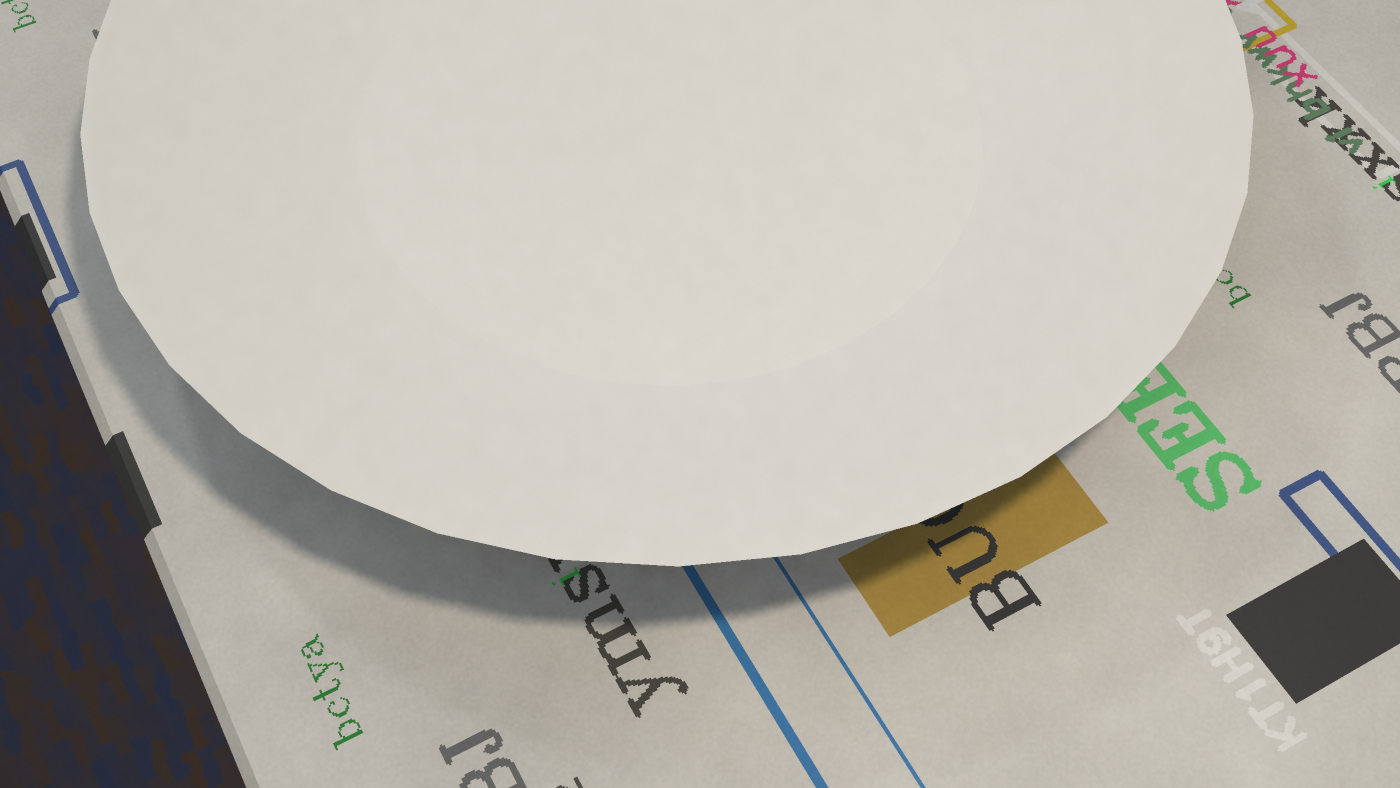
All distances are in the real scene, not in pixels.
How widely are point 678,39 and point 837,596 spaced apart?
12.7cm

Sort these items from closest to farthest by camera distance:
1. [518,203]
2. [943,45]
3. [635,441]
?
[635,441]
[518,203]
[943,45]

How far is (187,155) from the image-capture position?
303mm

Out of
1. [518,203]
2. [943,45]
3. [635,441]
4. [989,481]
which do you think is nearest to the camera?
[989,481]

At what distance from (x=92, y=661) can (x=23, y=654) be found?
0.054m

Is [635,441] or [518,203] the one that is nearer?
[635,441]

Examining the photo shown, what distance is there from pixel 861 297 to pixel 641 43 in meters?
0.077

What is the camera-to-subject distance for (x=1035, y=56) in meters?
0.328

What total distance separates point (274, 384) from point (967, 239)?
129 mm

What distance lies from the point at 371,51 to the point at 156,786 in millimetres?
996

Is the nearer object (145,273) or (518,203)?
(145,273)

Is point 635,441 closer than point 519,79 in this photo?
Yes

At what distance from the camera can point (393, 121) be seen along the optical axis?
1.066 feet

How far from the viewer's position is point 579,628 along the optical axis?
27.0 centimetres

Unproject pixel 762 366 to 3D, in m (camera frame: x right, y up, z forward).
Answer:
(0.011, 0.005, 0.293)

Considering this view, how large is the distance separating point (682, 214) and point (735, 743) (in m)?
0.104

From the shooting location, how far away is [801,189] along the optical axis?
31.6cm

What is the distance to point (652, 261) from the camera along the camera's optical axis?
30.6cm

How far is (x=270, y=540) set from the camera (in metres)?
0.279

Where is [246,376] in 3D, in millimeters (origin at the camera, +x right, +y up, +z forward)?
(-75, 3, 271)

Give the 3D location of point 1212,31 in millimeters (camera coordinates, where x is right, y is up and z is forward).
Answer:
(97, 69, 311)

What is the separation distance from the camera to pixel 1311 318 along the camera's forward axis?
11.99 inches

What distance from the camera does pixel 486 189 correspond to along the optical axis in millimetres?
315
